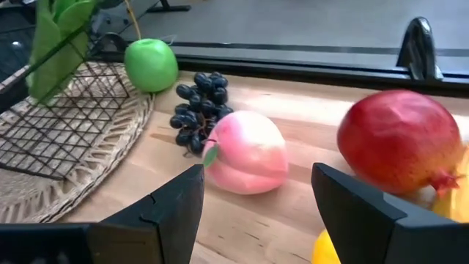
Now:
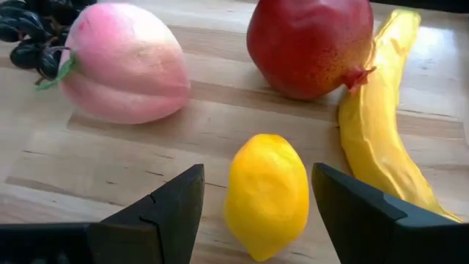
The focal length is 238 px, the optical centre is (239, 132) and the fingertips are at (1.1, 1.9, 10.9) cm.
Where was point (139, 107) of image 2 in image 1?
[251, 183]
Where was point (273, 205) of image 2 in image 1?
out of view
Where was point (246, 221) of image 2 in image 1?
out of view
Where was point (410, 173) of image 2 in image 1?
out of view
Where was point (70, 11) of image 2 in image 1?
[213, 110]
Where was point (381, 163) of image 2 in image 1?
out of view
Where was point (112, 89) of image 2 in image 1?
[236, 170]
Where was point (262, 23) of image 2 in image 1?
[349, 130]
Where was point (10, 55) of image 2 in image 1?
[176, 137]
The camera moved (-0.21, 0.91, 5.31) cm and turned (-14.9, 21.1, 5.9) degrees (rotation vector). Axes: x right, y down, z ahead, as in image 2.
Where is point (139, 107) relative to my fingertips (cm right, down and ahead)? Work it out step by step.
In image 1: (251, 183)
Lens distortion: small
With the camera's turn undone = (251, 183) rotated by (14.9, -21.1, -5.9) degrees = (163, 124)
Parallax in x = 163 - 139 = 24 px
Pixels from centre = 163 - 239 = -76 px
Depth = (focal length · move right - pixels from centre · move ahead) / parallax = (238 · (-0.21) - (-76) · 5.31) / 24 = (-49.98 - (-403.56)) / 24 = 353.58 / 24 = 14.7 cm
Right of the camera = (x - centre x) · depth / focal length = (139 - 239) · 14.7 / 238 = -6.2 cm
Down from the camera = (y - centre y) · depth / focal length = (107 - 132) · 14.7 / 238 = -1.5 cm
Offset = (right, down, depth) - fingertips = (-6.2, -1.5, 14.7) - (1.1, 1.9, 10.9) = (-7.3, -3.4, 3.8) cm
Would closing now pinch that exact spot? no
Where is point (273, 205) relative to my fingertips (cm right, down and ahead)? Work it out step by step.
In image 1: out of view, so can't triangulate
Depth by eye ≈ 12.0 cm
Right of the camera = (x - centre x) · depth / focal length = (273 - 239) · 12.0 / 238 = 1.7 cm
Down from the camera = (y - centre y) · depth / focal length = (205 - 132) · 12.0 / 238 = 3.7 cm
Offset = (right, down, depth) - fingertips = (1.7, 3.7, 12.0) - (1.1, 1.9, 10.9) = (0.6, 1.8, 1.1) cm
Would closing now pinch that exact spot? no
